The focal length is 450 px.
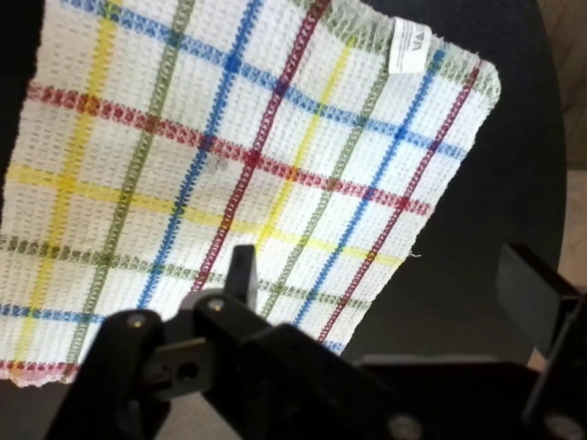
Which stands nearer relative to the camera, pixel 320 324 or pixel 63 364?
pixel 63 364

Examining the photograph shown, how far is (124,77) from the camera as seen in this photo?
21.4 centimetres

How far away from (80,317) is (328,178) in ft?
0.563

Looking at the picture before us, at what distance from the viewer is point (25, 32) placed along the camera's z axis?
193 mm

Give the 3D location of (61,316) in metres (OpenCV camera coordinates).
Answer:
(-0.137, 0.057, 0.265)

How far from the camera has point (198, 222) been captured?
0.263 meters

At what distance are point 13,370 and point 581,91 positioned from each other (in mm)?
1466

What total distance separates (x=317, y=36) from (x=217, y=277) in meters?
0.157

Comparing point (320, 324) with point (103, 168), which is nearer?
point (103, 168)

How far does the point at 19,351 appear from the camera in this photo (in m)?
0.269

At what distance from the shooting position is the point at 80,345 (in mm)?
279

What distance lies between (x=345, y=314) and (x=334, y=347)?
3.4 centimetres

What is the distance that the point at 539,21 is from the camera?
0.273 metres

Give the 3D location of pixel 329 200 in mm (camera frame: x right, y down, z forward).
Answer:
(23, -12, 288)

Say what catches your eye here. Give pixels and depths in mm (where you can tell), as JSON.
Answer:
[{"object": "loose thread", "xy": [415, 255]}, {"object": "towel", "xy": [147, 184], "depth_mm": 243}, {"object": "round black table", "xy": [504, 172], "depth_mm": 325}, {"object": "white tag", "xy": [409, 46], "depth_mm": 251}]

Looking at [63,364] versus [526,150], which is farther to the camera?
[526,150]

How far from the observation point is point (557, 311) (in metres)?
0.126

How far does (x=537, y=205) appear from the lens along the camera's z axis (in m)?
0.355
